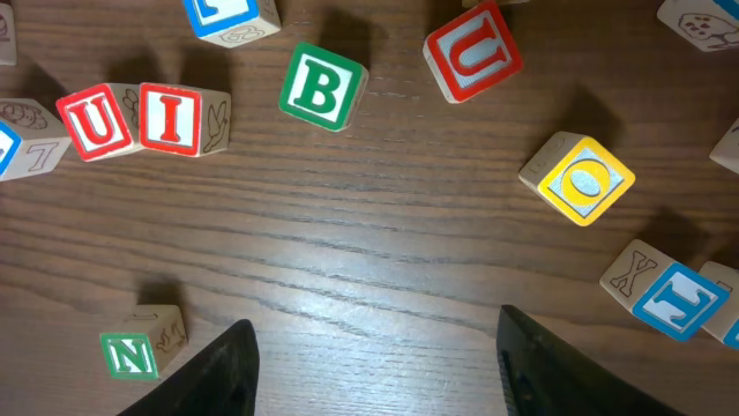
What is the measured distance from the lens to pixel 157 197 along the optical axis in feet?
0.698

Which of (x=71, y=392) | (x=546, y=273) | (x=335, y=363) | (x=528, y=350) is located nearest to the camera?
(x=528, y=350)

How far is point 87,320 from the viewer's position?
241 mm

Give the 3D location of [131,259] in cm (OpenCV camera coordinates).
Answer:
(-14.2, 3.2, 22.5)

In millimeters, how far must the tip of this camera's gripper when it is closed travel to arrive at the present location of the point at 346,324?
132

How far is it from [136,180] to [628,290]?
263mm

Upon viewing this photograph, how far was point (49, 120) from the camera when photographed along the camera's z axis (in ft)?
0.658

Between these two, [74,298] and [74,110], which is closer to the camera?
[74,110]

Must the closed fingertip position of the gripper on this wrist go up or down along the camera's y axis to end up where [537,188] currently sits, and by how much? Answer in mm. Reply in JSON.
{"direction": "up", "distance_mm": 42}

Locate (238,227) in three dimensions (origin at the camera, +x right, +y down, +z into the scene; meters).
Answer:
(-0.072, 0.012, 0.212)

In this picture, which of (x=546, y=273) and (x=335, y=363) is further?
(x=335, y=363)

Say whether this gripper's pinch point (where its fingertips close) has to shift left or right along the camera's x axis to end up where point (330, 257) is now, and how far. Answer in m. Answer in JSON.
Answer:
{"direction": "left", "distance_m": 0.019}

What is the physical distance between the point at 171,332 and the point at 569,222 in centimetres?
23.3

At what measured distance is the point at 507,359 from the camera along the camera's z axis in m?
0.089

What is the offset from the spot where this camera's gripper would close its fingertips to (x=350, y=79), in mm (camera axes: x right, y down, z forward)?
(-6, -88, 62)

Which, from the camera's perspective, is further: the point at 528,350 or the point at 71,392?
the point at 71,392

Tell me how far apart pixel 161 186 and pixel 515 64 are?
7.54 inches

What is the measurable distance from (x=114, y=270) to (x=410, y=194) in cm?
18.6

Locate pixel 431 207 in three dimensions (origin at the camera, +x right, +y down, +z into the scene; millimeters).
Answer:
(35, 1, 198)

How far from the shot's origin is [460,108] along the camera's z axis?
18.3cm

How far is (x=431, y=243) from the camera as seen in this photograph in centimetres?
20.3

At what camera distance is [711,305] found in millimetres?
165

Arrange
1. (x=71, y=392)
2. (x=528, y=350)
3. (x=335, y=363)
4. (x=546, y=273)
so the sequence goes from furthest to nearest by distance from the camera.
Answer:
(x=71, y=392)
(x=335, y=363)
(x=546, y=273)
(x=528, y=350)

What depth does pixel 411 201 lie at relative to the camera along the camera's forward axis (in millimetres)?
198

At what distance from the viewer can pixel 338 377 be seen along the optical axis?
232 millimetres

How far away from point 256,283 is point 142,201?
81 mm

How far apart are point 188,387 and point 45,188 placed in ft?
0.739
